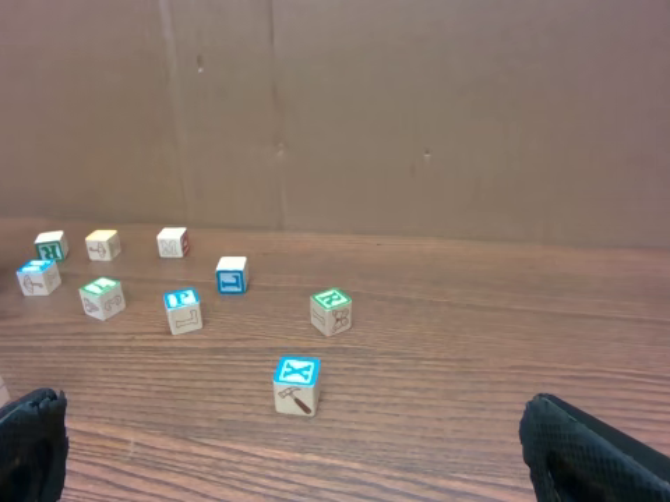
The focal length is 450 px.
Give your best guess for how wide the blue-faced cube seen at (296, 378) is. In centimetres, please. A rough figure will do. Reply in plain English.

Best guess: 3 cm.

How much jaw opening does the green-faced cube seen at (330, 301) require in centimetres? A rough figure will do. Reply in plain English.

It's about 4 cm across.

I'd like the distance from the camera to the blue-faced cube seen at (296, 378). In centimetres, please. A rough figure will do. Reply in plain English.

Roughly 32 cm.

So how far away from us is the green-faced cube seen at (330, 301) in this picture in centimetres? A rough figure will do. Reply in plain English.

Roughly 42 cm.

